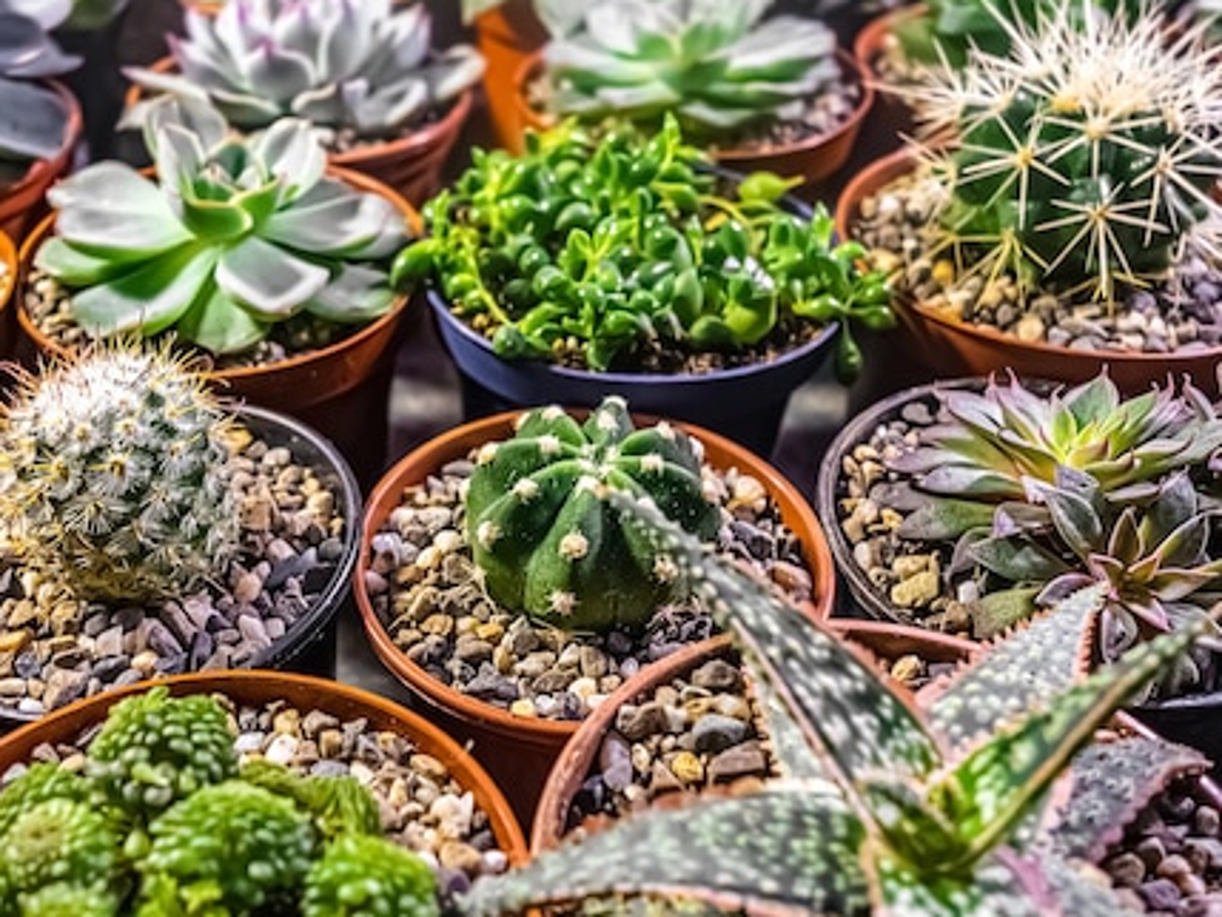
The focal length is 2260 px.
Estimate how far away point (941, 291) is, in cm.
49.6
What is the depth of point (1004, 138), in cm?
47.5
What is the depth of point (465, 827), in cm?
36.8
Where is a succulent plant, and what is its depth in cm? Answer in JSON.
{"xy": [633, 254], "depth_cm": 46.8}
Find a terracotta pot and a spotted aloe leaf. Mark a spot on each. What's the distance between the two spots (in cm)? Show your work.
Terracotta pot: pixel (502, 724), depth ≈ 39.4 cm
Spotted aloe leaf: pixel (710, 864), depth ≈ 32.3 cm
Offset across the image ≈ 2.9 cm
Depth offset = 39.4 - 32.3 = 7.1 cm
Total distance = √(offset across the image² + depth offset²) = √(2.9² + 7.1²) = 7.7 cm
